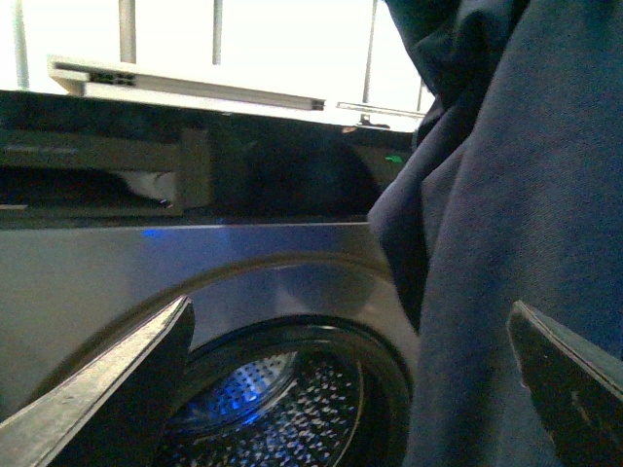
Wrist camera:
> Gripper pointing at the clothes located at (516, 194) with under 0.04 m of offset from its axis?
no
> Exercise: find the lateral displacement from the fingertips to the washing machine located at (195, 262).
It comes to 0.097 m left.
> Looking down the gripper's axis, how far ahead of the tips is the washing machine located at (195, 262)?
Looks like 0.171 m.
